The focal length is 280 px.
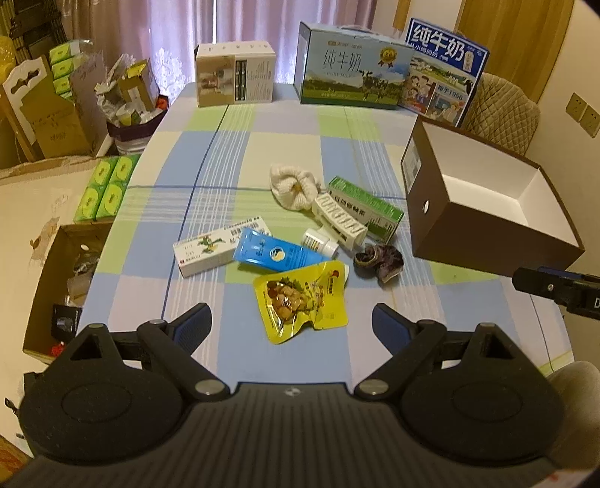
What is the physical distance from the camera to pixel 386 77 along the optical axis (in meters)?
0.600

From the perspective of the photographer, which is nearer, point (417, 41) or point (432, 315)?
point (432, 315)

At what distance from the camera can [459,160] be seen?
0.493 meters

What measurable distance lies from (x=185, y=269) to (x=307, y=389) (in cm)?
29.6

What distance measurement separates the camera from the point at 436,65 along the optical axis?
57.2cm

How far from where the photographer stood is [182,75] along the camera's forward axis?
1.362m

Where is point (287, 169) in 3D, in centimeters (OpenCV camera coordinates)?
(-0.9, -10.0, 39.3)

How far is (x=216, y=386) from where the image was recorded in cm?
6.0

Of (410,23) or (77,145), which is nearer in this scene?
(410,23)

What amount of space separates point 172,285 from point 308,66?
0.544m

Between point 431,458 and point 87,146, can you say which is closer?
point 431,458

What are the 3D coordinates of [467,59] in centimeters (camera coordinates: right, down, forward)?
(45.2, -46.7, 50.9)

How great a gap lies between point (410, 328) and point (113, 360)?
0.106 meters

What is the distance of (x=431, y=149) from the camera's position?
37.1cm

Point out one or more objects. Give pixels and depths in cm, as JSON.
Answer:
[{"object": "green box", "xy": [365, 209], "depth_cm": 37.4}, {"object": "white bottle", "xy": [321, 242], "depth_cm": 36.1}, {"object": "quilted chair", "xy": [502, 110], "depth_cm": 69.0}, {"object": "blue tube", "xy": [275, 255], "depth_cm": 34.3}, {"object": "white medicine box", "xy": [212, 250], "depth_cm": 33.4}, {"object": "beige carton", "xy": [236, 73], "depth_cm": 54.2}]

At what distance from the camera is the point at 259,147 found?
51.4 cm

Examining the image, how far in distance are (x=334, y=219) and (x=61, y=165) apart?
3.736ft

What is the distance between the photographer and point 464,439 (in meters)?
0.037
